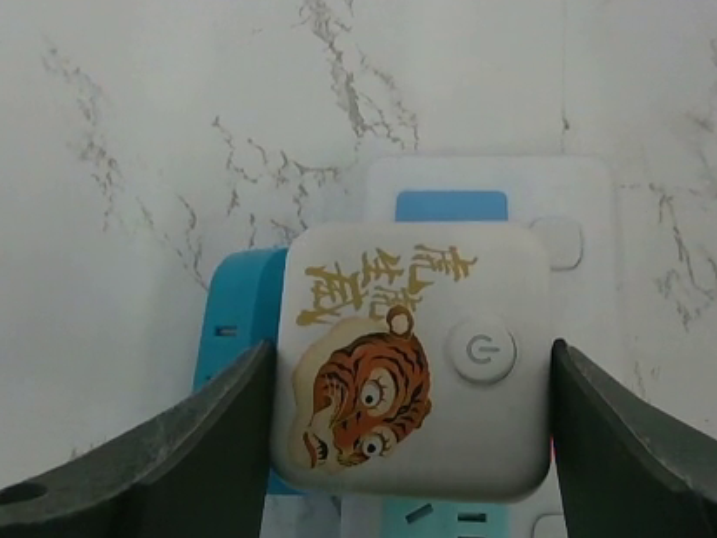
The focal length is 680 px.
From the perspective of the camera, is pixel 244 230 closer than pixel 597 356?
No

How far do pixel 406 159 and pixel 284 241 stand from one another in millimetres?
53

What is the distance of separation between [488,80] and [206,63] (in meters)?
0.110

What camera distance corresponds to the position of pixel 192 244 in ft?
0.816

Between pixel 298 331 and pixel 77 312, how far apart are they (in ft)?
0.448

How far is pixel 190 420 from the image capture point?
0.105 metres

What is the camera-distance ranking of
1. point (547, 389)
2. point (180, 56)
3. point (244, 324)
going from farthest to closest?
point (180, 56), point (244, 324), point (547, 389)

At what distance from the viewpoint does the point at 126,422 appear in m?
0.233

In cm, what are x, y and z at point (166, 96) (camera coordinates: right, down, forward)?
(-7.3, -6.6, 26.8)

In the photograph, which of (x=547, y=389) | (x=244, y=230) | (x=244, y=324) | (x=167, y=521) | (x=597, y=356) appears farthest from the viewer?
(x=244, y=230)

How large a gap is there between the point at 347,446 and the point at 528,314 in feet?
0.143

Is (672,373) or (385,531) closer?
(385,531)

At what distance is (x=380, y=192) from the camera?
222 mm

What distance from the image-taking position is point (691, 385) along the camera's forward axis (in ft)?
0.697

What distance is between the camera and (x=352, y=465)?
13.0 cm

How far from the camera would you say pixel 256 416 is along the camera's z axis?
0.425 feet

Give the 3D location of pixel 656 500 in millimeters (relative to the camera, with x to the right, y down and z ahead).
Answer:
(35, 27, 77)

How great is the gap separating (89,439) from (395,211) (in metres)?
0.126

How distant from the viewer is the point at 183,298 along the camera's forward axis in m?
0.243

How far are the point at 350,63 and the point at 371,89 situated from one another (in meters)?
0.014

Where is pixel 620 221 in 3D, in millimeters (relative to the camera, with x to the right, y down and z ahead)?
(92, -17, 231)

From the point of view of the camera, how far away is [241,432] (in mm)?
119

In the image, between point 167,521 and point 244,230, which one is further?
point 244,230
